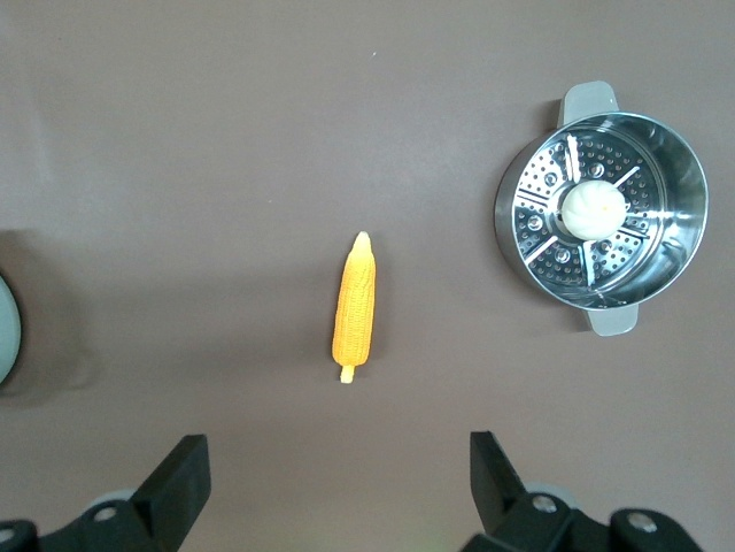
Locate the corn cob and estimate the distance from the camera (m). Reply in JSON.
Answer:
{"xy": [354, 306], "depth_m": 0.583}

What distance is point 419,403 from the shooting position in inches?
25.48

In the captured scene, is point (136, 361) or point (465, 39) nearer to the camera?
point (465, 39)

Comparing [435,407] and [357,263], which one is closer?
[357,263]

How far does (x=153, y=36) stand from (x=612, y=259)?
68.2 cm

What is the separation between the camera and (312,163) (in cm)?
59.4

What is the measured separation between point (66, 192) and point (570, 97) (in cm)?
66.2

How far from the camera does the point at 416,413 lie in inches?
25.57

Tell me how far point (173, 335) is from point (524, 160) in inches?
20.78

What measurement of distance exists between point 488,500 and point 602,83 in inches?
21.67

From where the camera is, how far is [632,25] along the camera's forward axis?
1.863 feet

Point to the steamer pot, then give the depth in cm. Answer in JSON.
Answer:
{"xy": [603, 207], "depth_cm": 55.9}

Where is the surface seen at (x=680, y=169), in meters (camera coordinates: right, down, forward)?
(0.389, -0.136, 0.552)

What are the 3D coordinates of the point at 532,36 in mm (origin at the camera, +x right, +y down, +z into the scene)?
(210, -312, 570)

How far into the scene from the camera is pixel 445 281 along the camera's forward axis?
62.0 centimetres

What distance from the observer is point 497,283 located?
62.1 cm

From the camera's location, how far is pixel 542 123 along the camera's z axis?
587 millimetres

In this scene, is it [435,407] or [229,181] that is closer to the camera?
[229,181]

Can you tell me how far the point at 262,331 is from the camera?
630 mm
